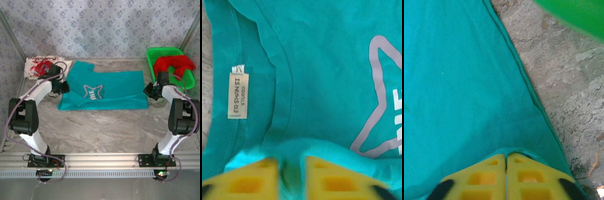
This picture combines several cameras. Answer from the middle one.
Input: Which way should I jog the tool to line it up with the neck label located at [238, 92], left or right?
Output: Left.
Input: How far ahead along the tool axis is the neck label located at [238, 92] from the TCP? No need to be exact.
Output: Approx. 8 centimeters.
